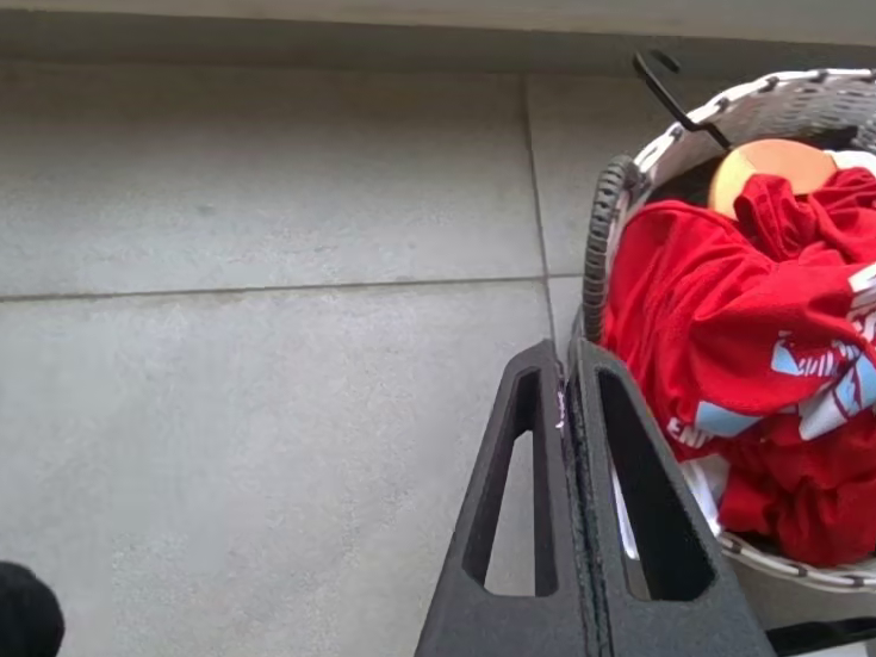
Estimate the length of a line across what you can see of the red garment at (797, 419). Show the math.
Real size ~ 23.1 cm
Edges: (782, 178), (806, 560)
Size in the image = sqrt((806 - 782)**2 + (560 - 178)**2) = 383 px
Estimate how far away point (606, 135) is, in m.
0.87
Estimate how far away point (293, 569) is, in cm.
72.0
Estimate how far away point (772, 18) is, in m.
0.80
